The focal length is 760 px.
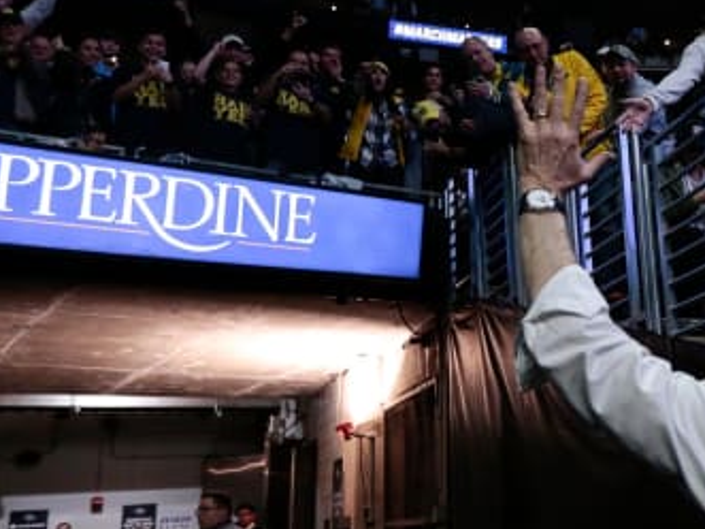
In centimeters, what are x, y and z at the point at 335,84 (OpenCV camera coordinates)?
(-12, -155, 680)

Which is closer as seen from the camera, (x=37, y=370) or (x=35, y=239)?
(x=35, y=239)

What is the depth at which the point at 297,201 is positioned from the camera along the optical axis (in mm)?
4798

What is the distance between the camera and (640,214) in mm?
3728

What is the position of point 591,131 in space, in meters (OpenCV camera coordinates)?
(1.46, -0.82, 4.56)

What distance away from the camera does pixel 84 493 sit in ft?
42.0

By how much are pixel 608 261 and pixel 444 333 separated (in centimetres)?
147

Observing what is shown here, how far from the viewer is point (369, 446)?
278 inches

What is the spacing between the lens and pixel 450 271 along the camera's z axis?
511 centimetres

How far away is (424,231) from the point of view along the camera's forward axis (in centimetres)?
500

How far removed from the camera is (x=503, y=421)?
4307 mm

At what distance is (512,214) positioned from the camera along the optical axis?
484cm

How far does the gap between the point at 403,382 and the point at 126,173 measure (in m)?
2.72

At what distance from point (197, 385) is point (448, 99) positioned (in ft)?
14.9

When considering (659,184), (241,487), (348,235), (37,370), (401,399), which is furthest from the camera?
(241,487)

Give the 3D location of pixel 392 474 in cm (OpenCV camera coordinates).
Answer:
(35, 177, 631)

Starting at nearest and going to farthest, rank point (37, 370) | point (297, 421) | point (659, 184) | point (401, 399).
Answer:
point (659, 184)
point (401, 399)
point (37, 370)
point (297, 421)

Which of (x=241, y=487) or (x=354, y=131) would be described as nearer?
(x=354, y=131)

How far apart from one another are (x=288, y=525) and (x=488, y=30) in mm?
9283

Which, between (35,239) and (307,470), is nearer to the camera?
(35,239)

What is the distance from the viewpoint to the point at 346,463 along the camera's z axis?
25.3 ft

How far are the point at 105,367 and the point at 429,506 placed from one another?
12.5 ft

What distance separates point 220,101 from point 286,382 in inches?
138
